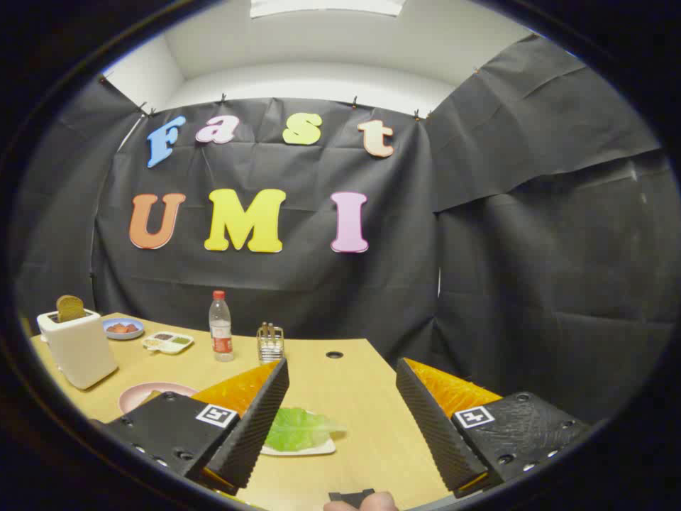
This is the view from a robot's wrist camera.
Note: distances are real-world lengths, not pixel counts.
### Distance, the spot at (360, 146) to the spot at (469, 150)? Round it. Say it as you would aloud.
Fifty-five centimetres.

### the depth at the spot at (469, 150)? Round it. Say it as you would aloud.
Seventy-six centimetres.

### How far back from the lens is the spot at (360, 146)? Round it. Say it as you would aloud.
One hundred five centimetres.

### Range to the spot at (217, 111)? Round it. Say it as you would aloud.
Ninety centimetres.

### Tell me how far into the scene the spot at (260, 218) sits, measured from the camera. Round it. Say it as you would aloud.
Ninety-four centimetres.

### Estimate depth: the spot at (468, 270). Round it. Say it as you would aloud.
Eighty centimetres.

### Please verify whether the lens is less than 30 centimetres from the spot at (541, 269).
Nope.

